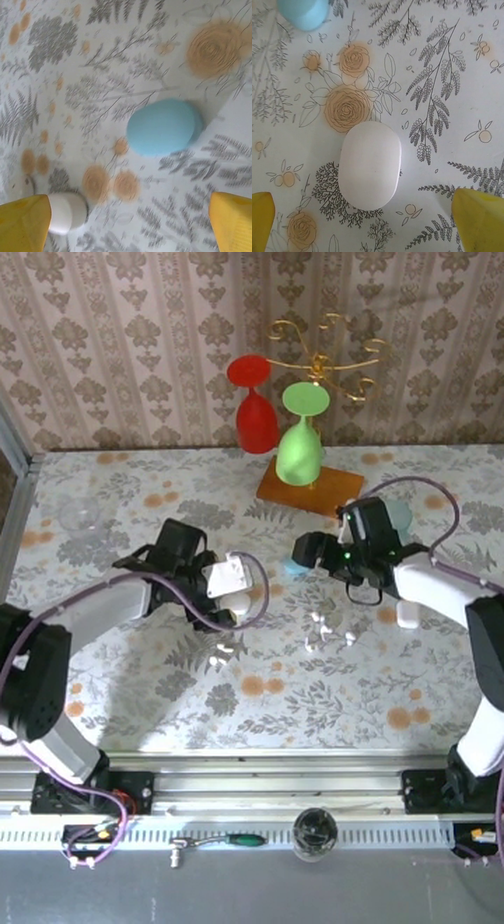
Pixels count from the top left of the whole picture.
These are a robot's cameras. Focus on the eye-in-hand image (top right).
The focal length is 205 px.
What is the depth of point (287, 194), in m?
0.17
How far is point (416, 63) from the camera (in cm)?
15.9
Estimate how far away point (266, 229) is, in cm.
8.6
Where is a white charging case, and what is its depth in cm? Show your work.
Location: (370, 166)
Edge pixels: (363, 210), (376, 121)
Apparent size = sqrt((376 - 363)^2 + (210 - 121)^2) = 90 px
True size ≈ 5.8 cm
Depth = focal length * true size / apparent size = 205 * 5.8 / 90 = 13.2 cm
